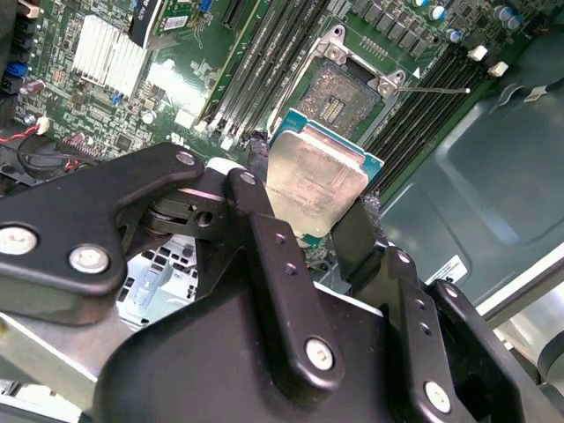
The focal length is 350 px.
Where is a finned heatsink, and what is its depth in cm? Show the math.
Location: (108, 61)
Edges: (98, 84), (119, 30)
Size in the image = √((119 − 98)² + (84 − 30)²) = 58 px
True size ≈ 4.3 cm
Distance = focal length × true size / size in the image = 350 × 4.3 / 58 = 25.9 cm
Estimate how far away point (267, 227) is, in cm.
8.7
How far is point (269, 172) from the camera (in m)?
0.143
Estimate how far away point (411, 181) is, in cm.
29.6
